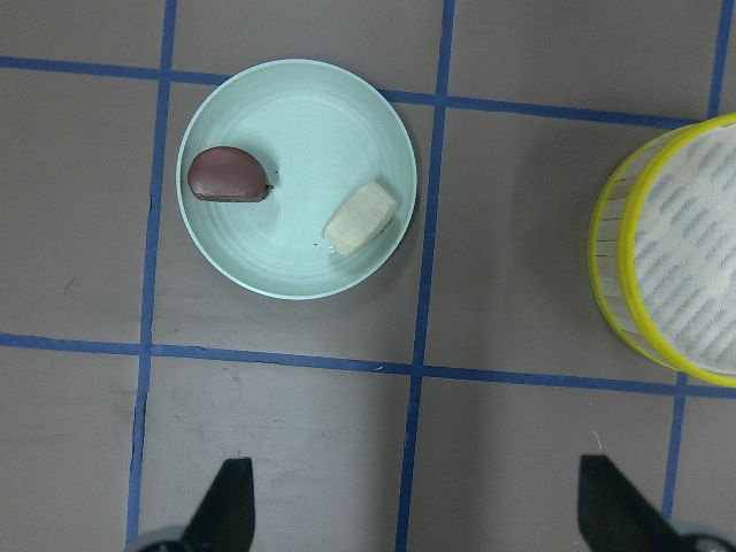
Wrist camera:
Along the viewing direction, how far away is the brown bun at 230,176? Approximately 43 cm
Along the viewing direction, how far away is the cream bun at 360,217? Approximately 42 cm
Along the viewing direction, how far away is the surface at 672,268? Approximately 45 cm
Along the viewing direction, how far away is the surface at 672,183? Approximately 45 cm
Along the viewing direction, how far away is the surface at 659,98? Approximately 47 cm
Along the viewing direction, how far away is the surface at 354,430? Approximately 48 cm
